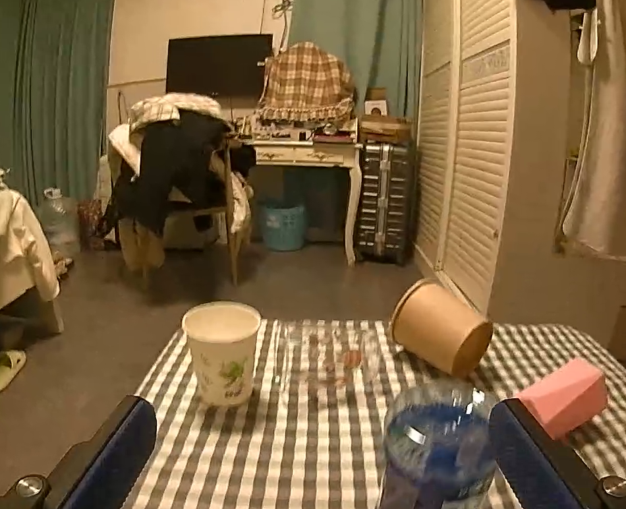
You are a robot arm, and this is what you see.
Operator: Which one is deeper in the image, the point at (498, 247) or the point at (292, 179)?
Robot: The point at (292, 179).
Operator: Is distance camera to the point at (164, 17) smaller than 5 m? Answer yes or no.
Robot: Yes.
Operator: What's the front-to-back distance from the point at (203, 434) to the point at (625, 101), relative to the camera? In m, please.
Robot: 0.63 m.
Operator: How far away does the point at (89, 239) sit from the point where this was shot? In m, please.
Robot: 2.49 m.
Operator: If I'm looking through this camera, how far away is the point at (306, 266)? In m, please.
Robot: 2.34 m.
Operator: how far between the point at (625, 101) and the point at (292, 179)
In m, please.
Robot: 2.03 m.
Operator: The point at (203, 434) and the point at (164, 17): distance? In m, please.
Robot: 3.01 m.
